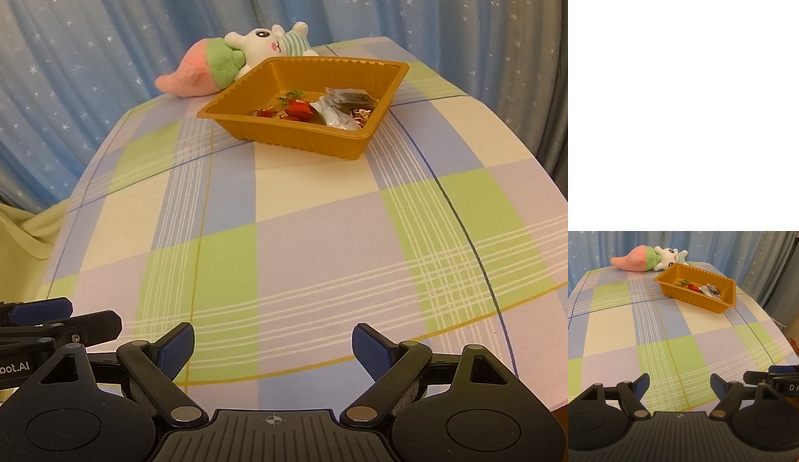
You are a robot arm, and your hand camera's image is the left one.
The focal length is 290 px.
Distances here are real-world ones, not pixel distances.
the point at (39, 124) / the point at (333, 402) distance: 124 cm
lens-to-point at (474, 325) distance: 21 cm
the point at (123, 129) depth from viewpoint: 69 cm
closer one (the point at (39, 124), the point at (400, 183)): The point at (400, 183)
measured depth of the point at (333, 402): 21 cm
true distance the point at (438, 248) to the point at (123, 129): 77 cm
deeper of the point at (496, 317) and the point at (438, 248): The point at (438, 248)
